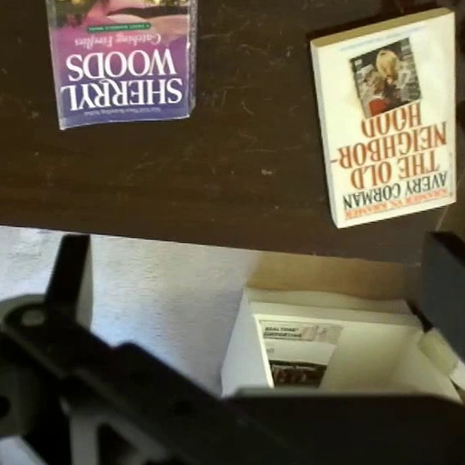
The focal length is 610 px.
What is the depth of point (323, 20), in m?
0.48
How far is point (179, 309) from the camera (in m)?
1.71
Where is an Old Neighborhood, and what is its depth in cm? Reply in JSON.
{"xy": [385, 125], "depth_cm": 51.4}
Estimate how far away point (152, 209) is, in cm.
57.3
